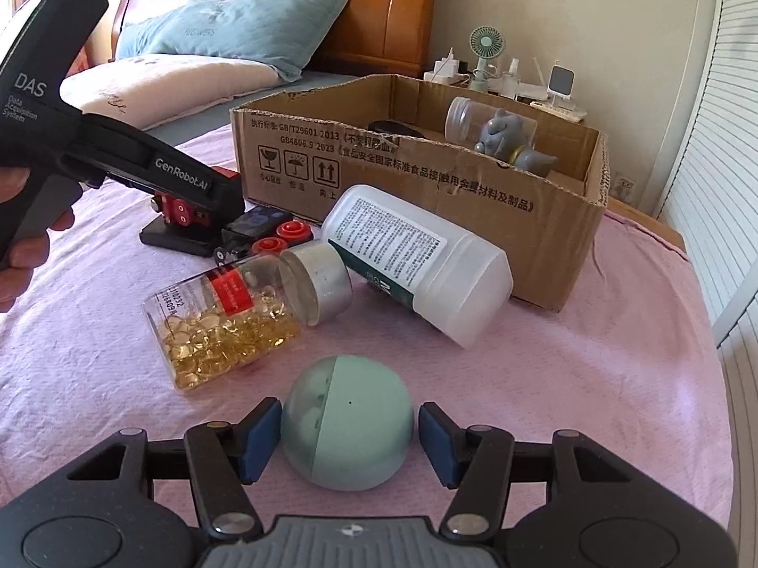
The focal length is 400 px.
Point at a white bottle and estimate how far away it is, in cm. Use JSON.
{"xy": [419, 261], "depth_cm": 16.2}
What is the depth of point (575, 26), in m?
0.803
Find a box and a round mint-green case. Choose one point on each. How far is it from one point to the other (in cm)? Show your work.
Box: pixel (419, 165), depth: about 20.3 cm
Round mint-green case: pixel (347, 426), depth: about 11.8 cm
Gap in the image plane: about 12.2 cm
Depth gap = 20.3 - 11.8 = 8.5 cm
Distance = sqrt(gap in the image plane^2 + depth gap^2) = sqrt(12.2^2 + 8.5^2) = 14.9 cm
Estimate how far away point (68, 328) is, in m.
0.193
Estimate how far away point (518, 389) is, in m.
0.179
